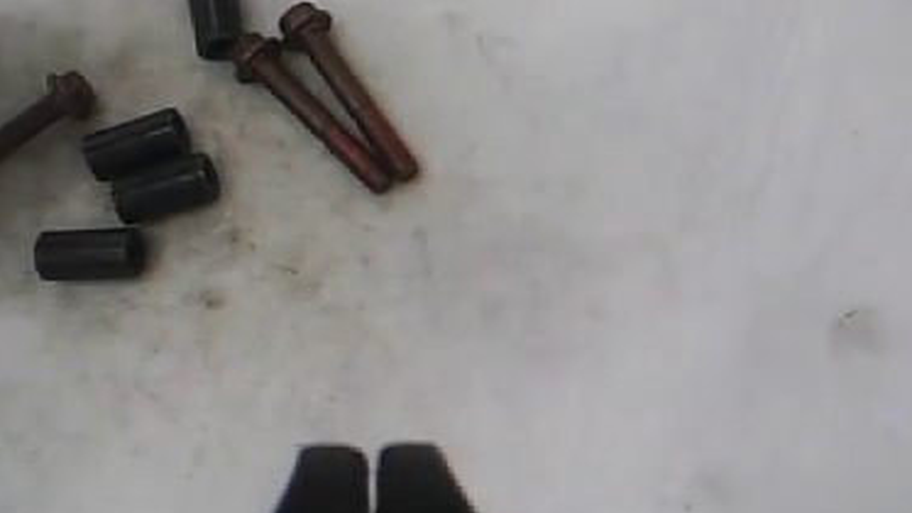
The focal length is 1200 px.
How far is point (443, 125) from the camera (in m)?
0.412
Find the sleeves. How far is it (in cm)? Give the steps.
Pixel: (140, 140)
Edge pixels: (86, 163), (187, 126)
Span in the image = sqrt((187 - 86)**2 + (163 - 126)**2) = 108 px
Actual span ~ 3.8 cm
Depth = focal length * actual span / span in the image = 1200 * 3.8 / 108 = 42.2 cm
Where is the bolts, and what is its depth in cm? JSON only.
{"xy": [350, 94], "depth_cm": 41.2}
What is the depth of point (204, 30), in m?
0.427
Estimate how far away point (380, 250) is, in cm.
40.4
